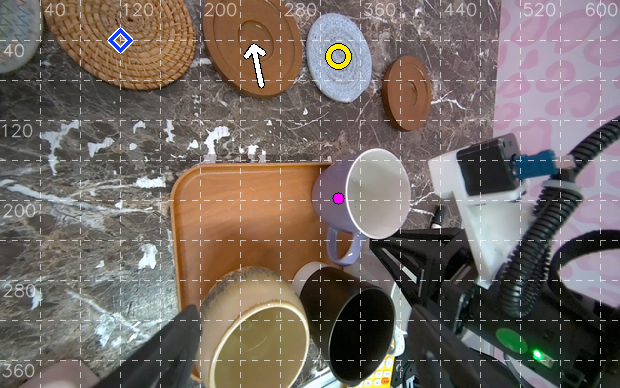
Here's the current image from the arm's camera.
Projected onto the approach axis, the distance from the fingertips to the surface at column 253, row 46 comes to 22.2 centimeters.
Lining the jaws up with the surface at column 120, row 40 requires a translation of 15.5 centimeters left and 11.5 centimeters up.
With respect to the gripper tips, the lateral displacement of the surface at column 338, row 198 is 4.1 centimeters right.
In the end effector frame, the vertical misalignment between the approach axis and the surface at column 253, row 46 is 11.6 centimeters up.
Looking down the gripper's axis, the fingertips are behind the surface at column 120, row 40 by 16.5 centimeters.
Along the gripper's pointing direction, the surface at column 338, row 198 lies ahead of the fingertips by 14.0 centimeters.
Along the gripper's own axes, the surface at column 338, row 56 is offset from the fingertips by 5.3 centimeters right, 11.1 centimeters up and 27.6 centimeters forward.
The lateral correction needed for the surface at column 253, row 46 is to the left.
